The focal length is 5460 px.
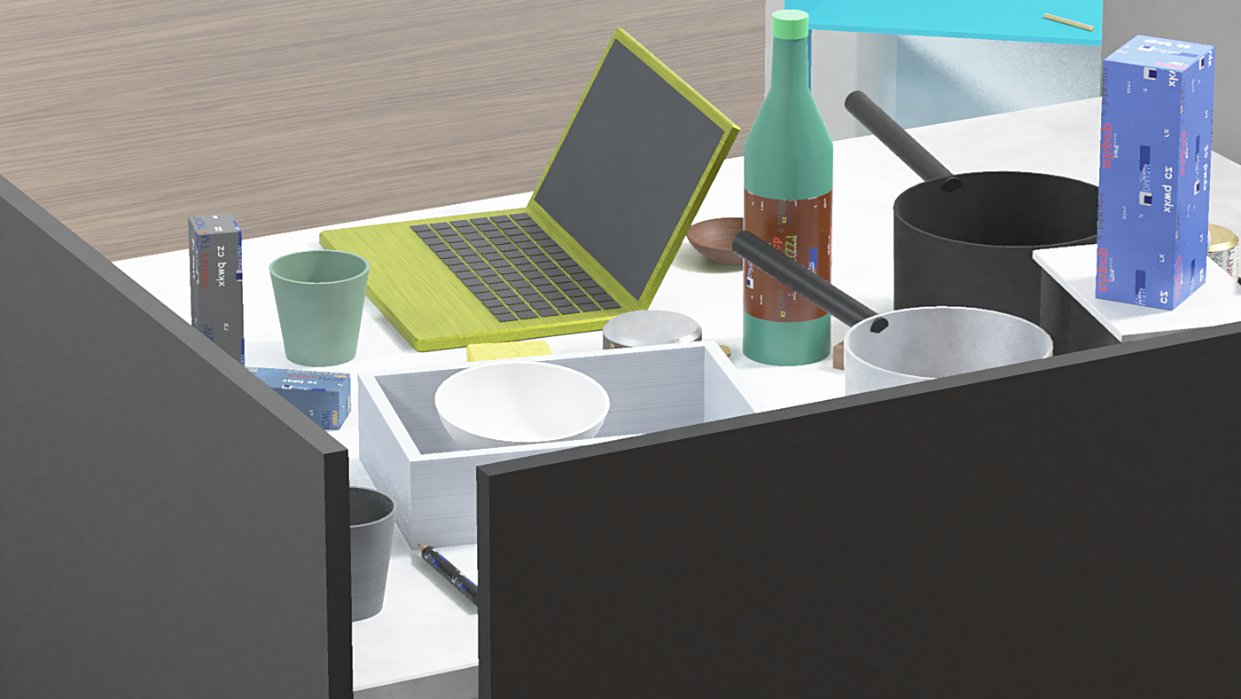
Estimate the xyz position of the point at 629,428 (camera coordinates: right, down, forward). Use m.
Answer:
(0.008, 0.065, 4.498)

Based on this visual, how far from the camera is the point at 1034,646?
3.984m

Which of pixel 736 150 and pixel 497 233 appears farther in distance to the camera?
pixel 736 150

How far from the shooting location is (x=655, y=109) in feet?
15.909

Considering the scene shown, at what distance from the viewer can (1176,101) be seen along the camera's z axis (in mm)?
4306

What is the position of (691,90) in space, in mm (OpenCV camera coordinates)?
(63, -227, 4803)

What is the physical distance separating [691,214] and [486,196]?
115.68 inches

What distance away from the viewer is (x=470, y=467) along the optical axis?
4.265 metres

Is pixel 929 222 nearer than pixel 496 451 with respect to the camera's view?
No

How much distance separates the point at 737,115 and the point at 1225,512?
399.9 centimetres

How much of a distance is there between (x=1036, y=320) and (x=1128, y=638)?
64.5 cm

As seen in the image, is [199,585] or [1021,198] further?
[1021,198]

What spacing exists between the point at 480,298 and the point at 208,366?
68.5cm

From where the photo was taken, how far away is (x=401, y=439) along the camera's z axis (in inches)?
169.06

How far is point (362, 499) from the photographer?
4.180 meters

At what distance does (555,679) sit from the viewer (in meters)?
3.798

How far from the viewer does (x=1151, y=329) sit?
4.329 meters

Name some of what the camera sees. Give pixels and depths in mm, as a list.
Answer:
- bowl (520, 405): 4422 mm
- cup (319, 304): 4623 mm
